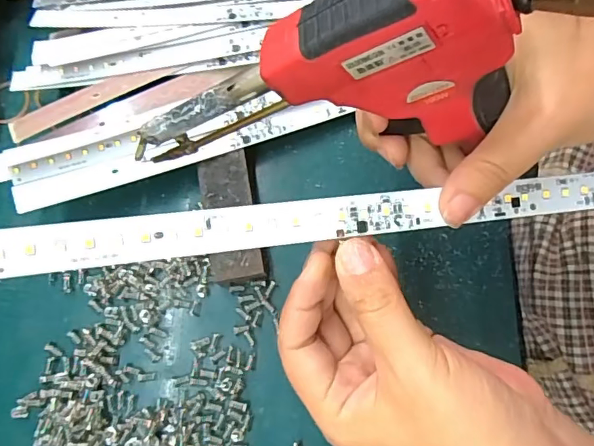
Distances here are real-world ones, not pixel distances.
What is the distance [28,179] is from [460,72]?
25.1cm

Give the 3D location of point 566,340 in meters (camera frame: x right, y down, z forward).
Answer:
(0.176, 0.077, 0.320)

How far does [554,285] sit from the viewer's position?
12.86 inches

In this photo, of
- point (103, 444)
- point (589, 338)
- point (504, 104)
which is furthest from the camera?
point (589, 338)

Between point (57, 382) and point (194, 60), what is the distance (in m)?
0.222

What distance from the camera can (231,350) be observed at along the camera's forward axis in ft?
0.987

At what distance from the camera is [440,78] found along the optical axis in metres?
0.189

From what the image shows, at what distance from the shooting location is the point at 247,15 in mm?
330

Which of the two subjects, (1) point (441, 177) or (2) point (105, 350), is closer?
(1) point (441, 177)

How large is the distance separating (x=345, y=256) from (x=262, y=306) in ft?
0.384

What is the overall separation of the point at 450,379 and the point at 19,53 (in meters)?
0.374

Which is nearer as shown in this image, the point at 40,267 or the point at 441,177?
the point at 40,267

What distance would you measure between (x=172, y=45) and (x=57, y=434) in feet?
0.832

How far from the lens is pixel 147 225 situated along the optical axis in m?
0.191

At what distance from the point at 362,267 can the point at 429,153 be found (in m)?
0.072

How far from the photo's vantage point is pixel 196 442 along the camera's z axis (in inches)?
11.34

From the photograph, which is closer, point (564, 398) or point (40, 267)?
point (40, 267)

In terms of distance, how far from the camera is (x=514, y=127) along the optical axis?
200mm

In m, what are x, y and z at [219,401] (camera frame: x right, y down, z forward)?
(-0.046, 0.107, 0.295)

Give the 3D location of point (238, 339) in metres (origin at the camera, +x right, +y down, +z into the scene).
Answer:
(-0.037, 0.073, 0.307)

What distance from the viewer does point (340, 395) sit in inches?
8.33

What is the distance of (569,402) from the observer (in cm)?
34.1

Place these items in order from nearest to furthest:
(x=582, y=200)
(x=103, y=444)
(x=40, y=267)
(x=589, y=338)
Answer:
(x=40, y=267), (x=582, y=200), (x=103, y=444), (x=589, y=338)
